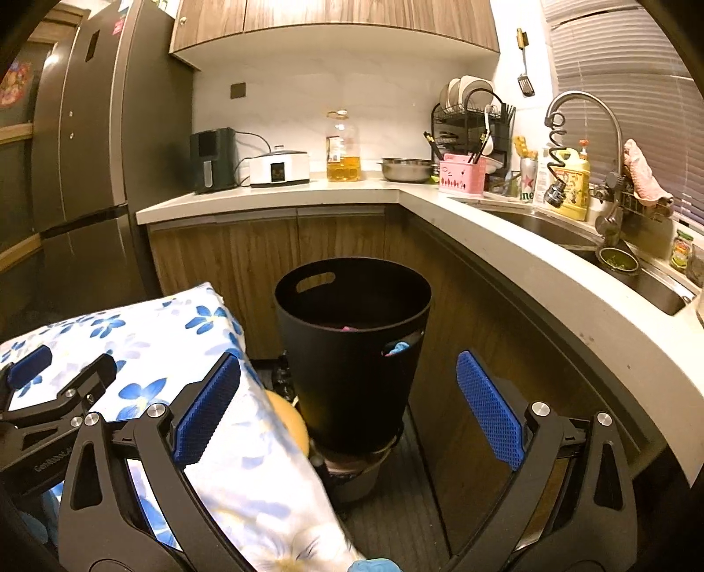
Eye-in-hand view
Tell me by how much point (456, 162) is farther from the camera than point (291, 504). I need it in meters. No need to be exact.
0.58 m
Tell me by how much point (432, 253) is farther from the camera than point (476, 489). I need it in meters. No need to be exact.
0.29 m
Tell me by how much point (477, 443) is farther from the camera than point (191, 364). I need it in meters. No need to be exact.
0.07 m
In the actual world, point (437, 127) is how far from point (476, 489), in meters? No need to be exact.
1.51 m
